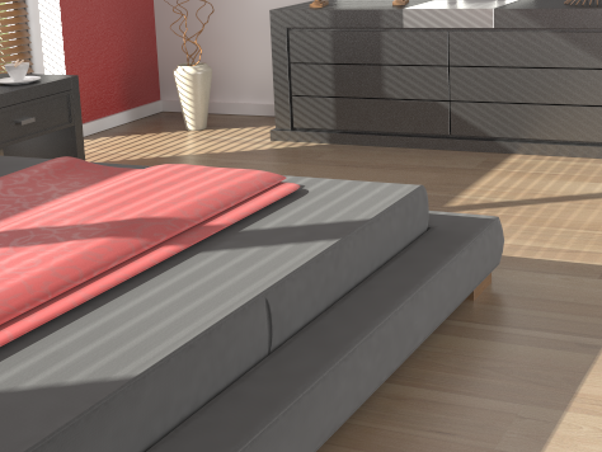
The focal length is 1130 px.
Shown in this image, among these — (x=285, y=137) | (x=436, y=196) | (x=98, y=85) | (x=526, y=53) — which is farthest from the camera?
(x=98, y=85)

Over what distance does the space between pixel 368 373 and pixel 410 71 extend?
2.71 m

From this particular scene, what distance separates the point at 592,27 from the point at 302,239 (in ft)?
7.70

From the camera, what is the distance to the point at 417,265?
9.02 feet

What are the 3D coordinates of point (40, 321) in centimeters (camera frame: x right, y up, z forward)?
(-48, -17, 208)

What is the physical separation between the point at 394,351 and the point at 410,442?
23 centimetres

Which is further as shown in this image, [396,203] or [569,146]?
[569,146]

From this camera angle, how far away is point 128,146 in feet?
17.2

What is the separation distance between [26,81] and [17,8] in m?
1.01

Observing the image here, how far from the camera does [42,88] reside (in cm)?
440

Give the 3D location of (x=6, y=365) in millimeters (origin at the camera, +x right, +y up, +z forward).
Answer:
(-502, -236, 1942)

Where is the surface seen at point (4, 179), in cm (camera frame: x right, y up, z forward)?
(-82, 13, 310)

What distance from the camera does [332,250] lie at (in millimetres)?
2516

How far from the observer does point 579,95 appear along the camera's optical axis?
455 cm

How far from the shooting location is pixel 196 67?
543 cm

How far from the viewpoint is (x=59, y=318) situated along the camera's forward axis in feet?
7.07

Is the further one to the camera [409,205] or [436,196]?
[436,196]

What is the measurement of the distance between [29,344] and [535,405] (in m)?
1.06

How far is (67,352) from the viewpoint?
199 centimetres

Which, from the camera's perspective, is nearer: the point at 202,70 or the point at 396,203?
the point at 396,203

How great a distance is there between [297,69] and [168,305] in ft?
9.92

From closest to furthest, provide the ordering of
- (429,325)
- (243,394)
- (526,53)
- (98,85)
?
(243,394) < (429,325) < (526,53) < (98,85)

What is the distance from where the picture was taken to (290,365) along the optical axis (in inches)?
86.6
